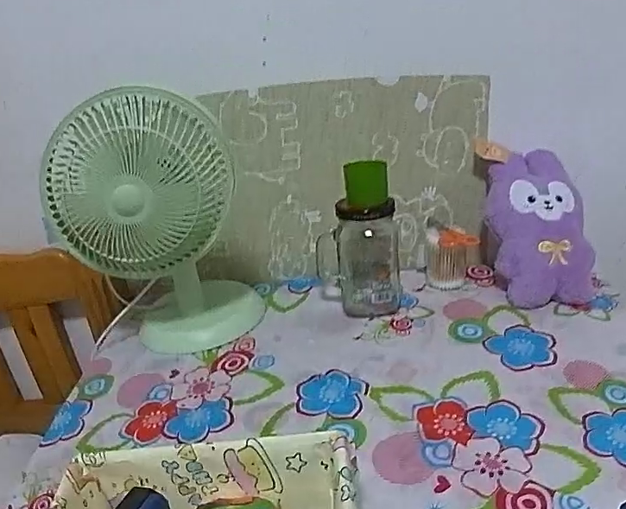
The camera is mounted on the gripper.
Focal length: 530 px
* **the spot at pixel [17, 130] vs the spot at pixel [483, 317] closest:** The spot at pixel [483, 317]
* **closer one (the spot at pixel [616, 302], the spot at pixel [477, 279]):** The spot at pixel [616, 302]
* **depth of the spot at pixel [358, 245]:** 63.7 cm
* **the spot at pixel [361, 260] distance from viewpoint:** 63.5 cm
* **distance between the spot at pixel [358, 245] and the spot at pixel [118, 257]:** 28.0 cm
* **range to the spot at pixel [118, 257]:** 56.1 cm
